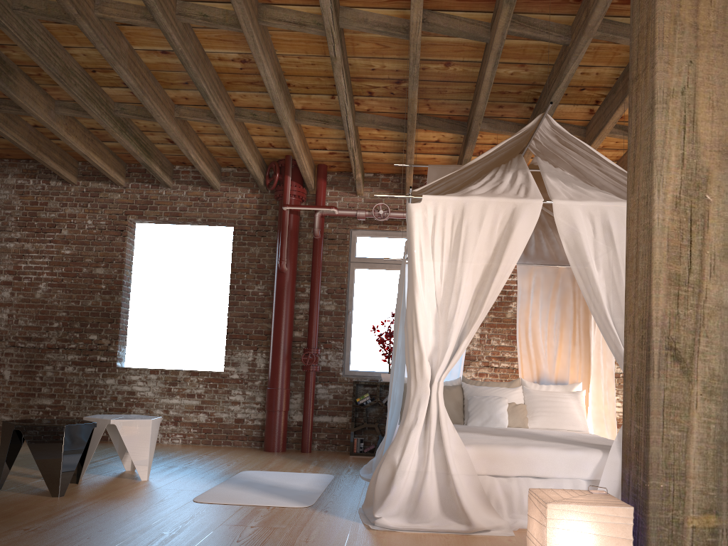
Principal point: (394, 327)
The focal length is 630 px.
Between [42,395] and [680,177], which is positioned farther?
[42,395]

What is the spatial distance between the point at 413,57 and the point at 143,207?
4.44 meters

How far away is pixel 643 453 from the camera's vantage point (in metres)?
2.30

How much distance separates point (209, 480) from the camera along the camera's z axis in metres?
5.17

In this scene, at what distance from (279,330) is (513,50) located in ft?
12.8

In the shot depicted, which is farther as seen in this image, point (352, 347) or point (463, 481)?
point (352, 347)

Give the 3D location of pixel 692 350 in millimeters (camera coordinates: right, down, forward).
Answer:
(1077, 83, 2270)

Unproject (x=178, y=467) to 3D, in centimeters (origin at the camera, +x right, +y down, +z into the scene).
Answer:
(-199, 129, 576)

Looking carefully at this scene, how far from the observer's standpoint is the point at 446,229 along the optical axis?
4.04 metres

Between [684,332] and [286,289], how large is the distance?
5506 mm

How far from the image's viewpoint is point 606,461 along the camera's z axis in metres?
3.97

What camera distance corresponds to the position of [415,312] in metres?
3.96

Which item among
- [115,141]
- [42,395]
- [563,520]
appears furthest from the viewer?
[42,395]

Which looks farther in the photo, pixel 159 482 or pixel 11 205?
pixel 11 205

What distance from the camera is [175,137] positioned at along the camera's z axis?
6193 mm

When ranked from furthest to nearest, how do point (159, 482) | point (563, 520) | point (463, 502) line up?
point (159, 482)
point (463, 502)
point (563, 520)

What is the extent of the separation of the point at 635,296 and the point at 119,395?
261 inches

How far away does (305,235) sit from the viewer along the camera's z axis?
7608 mm

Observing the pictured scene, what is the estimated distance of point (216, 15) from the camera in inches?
179

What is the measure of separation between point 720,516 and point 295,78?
15.8ft

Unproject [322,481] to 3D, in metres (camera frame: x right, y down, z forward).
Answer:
(-0.61, 1.30, 5.28)

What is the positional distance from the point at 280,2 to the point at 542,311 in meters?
3.61

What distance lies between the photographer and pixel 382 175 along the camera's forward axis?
25.1 ft
